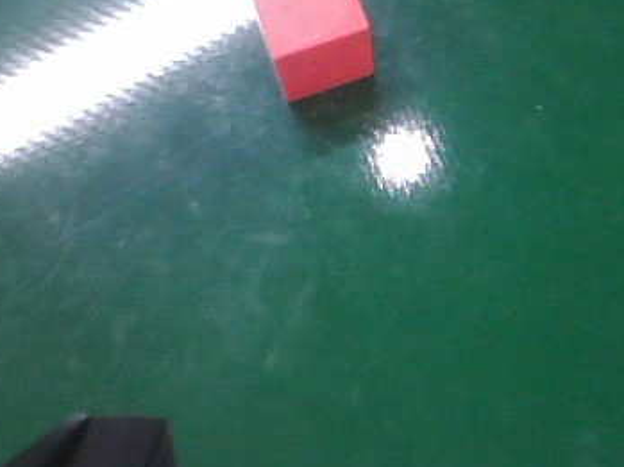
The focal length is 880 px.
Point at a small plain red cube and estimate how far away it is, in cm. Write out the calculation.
Location: (310, 22)
Opposite edges: (267, 43), (363, 9)
Apparent size = sqrt((363 - 267)^2 + (43 - 9)^2) = 102 px
Actual size: about 3.4 cm
Depth = focal length * actual size / apparent size = 880 * 3.4 / 102 = 29.3 cm
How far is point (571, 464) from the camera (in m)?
0.29
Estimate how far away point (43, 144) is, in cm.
32.1
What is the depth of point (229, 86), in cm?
32.8
